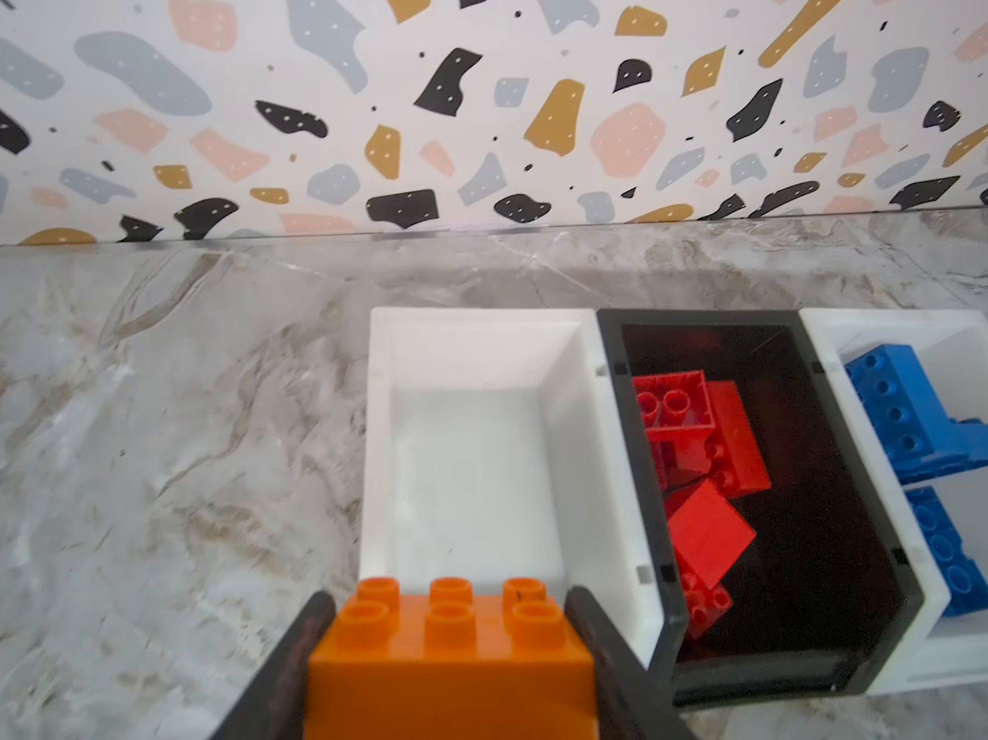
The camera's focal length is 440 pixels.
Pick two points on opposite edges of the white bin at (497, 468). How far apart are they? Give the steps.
Actual size ~ 12.1 cm
Opposite edges: (364, 476), (635, 488)
Apparent size = sqrt((635 - 364)**2 + (488 - 476)**2) = 271 px
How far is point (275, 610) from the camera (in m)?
0.234
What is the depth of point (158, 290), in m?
0.306
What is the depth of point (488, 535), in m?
0.258
